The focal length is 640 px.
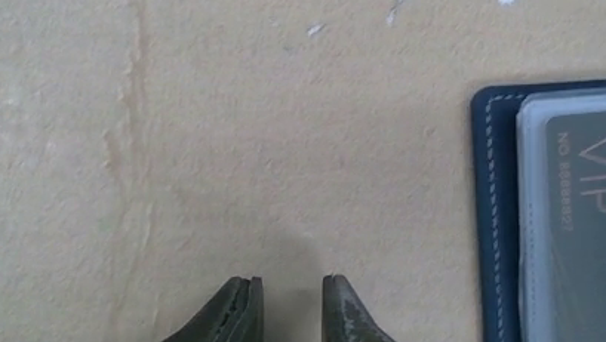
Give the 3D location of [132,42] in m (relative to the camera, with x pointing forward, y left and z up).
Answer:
(0.147, 0.039, 0.029)

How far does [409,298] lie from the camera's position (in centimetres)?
16.2

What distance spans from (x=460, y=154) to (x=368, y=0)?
0.045 m

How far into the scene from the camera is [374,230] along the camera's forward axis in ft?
0.523

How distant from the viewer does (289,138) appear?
15.5 centimetres

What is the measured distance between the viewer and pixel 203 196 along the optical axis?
151mm

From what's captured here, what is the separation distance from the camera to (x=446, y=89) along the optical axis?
0.163m

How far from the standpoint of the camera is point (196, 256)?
15.0 cm

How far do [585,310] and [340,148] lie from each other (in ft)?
0.246

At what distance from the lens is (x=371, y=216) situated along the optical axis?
0.159 metres

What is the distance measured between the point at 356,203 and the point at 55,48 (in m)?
0.078

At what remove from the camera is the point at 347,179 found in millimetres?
158

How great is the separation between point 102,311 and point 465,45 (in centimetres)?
11.0

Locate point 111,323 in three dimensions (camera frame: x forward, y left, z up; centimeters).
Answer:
(14.7, 4.4, -3.5)

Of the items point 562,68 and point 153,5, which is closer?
point 153,5

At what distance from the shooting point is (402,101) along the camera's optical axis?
0.527ft

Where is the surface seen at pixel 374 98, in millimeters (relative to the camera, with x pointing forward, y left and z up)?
(159, -18, 18)

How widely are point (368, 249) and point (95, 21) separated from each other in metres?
0.084

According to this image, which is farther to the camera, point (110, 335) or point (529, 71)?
point (529, 71)

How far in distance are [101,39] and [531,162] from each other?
0.348 ft

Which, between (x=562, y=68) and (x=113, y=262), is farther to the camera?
(x=562, y=68)
